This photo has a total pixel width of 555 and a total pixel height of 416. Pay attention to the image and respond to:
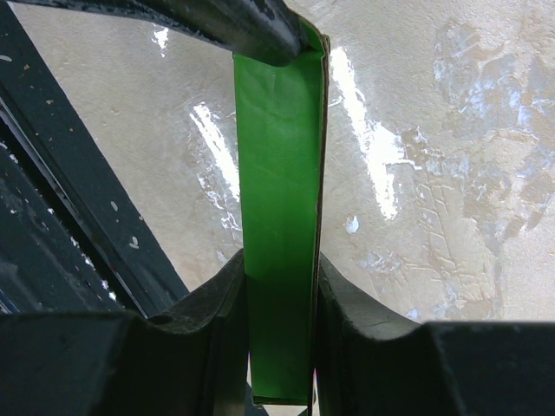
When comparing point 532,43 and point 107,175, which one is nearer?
point 532,43

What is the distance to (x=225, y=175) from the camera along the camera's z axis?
0.18 metres

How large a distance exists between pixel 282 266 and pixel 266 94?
2.02 inches

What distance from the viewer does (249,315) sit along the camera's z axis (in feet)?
0.36

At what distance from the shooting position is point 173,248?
200 millimetres

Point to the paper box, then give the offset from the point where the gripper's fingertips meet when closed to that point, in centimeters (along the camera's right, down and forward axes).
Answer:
(277,156), offset (0.0, -3.4, -5.5)

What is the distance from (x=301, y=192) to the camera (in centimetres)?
9.8

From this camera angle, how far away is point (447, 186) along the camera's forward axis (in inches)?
7.44

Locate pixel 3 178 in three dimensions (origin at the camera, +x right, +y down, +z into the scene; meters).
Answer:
(-0.151, -0.018, 0.181)

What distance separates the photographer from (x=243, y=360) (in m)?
0.10

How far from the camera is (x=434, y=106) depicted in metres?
0.17

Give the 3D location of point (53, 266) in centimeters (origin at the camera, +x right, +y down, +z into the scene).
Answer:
(-13.7, 3.2, 20.0)

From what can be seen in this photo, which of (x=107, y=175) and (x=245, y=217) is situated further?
(x=107, y=175)

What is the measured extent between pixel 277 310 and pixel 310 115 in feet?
0.21

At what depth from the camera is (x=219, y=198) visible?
19.0cm

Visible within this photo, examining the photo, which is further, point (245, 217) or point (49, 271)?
point (49, 271)

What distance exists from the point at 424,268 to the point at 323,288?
13.3 cm

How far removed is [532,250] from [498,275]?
0.02m
